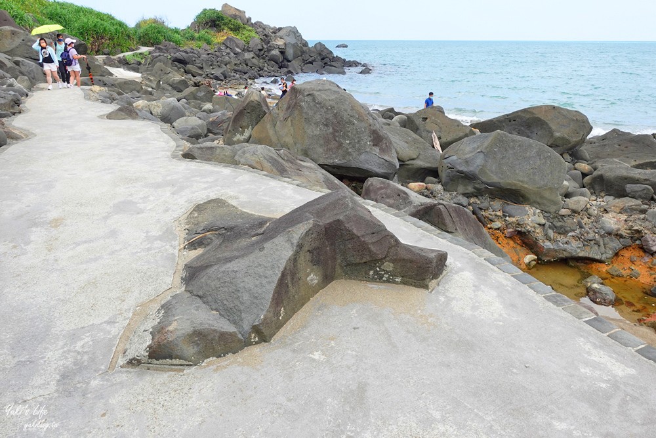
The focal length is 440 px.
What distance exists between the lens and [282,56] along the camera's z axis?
43312 millimetres

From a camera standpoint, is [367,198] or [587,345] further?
[367,198]

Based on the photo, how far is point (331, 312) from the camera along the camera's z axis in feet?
11.7

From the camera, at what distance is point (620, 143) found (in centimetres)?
1302

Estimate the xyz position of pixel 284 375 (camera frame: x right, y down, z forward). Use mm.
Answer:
(-288, 1029, 2930)

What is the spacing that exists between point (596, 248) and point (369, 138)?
184 inches

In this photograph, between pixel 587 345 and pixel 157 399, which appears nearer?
pixel 157 399

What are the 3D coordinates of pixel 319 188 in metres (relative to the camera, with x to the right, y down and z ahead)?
(-0.12, -0.44, 6.39)

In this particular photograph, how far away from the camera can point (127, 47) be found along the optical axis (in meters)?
32.2

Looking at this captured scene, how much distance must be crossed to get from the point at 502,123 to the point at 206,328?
11762 mm

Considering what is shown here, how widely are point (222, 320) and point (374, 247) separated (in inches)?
56.0

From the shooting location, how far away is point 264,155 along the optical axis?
23.5ft

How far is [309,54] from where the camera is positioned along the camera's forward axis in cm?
4616

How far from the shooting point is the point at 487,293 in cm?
395

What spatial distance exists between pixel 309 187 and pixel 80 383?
4073 mm

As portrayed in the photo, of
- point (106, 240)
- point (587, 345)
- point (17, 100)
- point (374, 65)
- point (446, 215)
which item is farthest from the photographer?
point (374, 65)

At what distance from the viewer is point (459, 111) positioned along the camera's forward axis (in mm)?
25906

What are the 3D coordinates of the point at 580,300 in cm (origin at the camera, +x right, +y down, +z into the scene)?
(389, 125, 684)

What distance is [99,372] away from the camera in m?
2.90

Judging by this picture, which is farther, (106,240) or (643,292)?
(643,292)

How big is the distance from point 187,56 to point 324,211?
32.1 m

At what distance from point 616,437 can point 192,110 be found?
47.8ft

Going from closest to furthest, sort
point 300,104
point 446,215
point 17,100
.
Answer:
point 446,215
point 300,104
point 17,100
